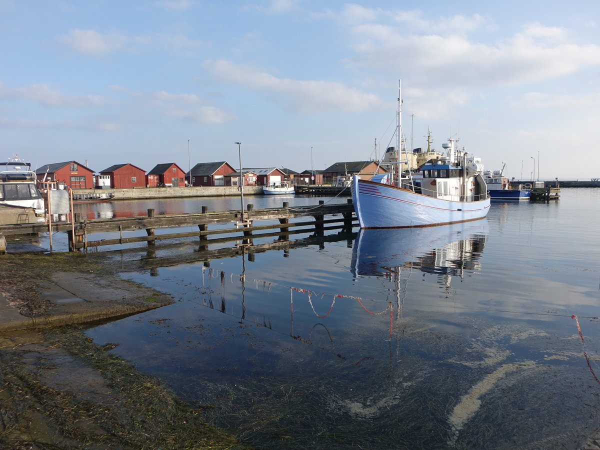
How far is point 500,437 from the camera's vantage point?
17.5ft

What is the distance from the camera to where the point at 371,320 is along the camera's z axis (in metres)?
9.87

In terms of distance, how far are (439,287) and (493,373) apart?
659 cm

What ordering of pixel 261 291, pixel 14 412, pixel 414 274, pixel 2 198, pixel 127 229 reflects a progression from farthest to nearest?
pixel 2 198 → pixel 127 229 → pixel 414 274 → pixel 261 291 → pixel 14 412

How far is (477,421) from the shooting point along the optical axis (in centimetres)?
567

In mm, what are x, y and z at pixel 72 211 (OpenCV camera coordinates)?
(-9608, -580, 17266)

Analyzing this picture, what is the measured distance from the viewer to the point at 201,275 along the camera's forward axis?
48.5ft

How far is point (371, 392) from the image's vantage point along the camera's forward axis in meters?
6.37

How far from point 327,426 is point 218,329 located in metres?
4.02

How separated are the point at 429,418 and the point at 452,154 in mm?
31091

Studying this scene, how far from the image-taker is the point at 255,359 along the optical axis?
741cm

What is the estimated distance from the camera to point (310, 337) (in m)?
8.73

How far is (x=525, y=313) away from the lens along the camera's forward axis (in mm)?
10711

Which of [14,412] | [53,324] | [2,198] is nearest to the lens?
[14,412]

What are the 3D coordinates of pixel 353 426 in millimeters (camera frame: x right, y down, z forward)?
(716, 2681, 5453)

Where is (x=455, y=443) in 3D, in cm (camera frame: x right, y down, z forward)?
(197, 278, 520)

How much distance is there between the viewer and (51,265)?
13.7 m

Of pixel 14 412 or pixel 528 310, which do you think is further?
pixel 528 310

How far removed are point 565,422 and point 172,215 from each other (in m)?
18.8

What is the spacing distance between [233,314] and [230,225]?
22469 mm

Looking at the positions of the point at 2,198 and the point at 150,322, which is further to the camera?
the point at 2,198

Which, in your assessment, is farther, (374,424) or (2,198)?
(2,198)

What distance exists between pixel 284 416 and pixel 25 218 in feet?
61.7
